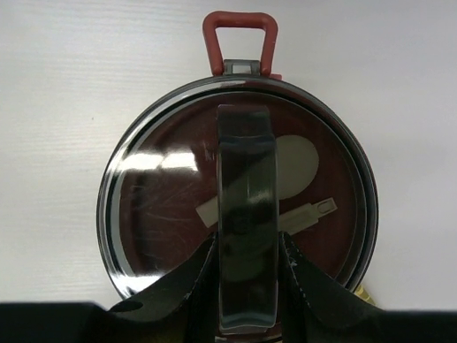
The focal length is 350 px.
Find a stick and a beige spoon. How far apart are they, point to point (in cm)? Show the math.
Stick: at (310, 214), depth ≈ 19.9 cm
Beige spoon: at (297, 162), depth ≈ 19.4 cm
Difference in the image plane ≈ 3.1 cm
Depth difference = 19.9 − 19.4 = 0.5 cm
Total distance = √(difference in the image plane² + depth difference²) = √(3.1² + 0.5²) = 3.1 cm
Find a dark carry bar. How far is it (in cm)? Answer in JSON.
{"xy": [247, 172], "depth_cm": 13.3}
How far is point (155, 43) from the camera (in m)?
0.328
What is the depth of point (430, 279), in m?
0.402
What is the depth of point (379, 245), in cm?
38.7
